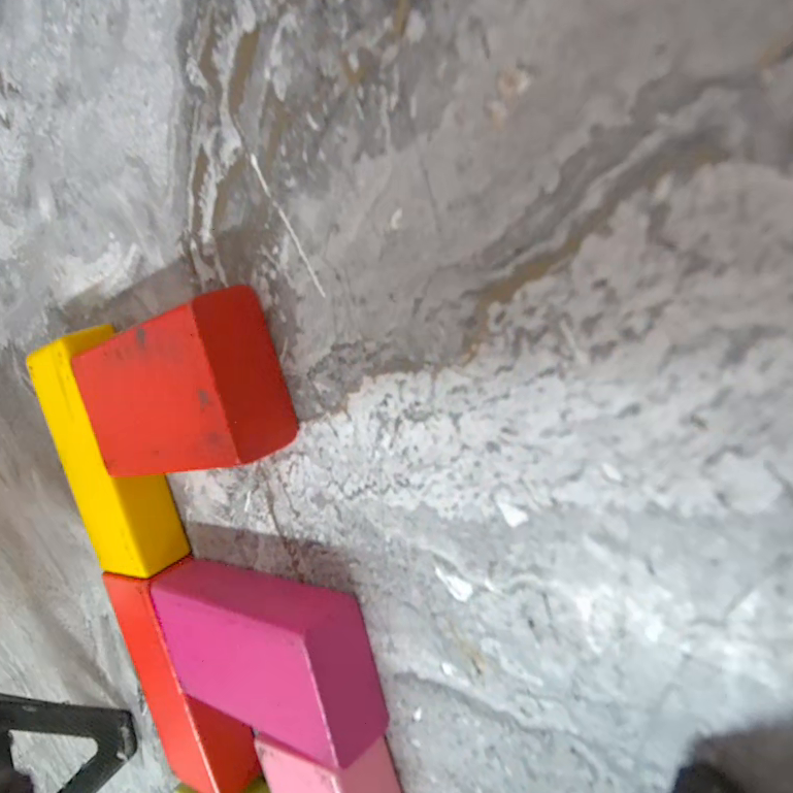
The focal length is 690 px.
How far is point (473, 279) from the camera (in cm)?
9.6
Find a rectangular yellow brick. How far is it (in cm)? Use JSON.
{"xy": [140, 543], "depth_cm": 17.7}
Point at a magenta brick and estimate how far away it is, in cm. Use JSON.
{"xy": [264, 638], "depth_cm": 13.8}
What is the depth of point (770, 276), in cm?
7.0
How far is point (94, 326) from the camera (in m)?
0.183
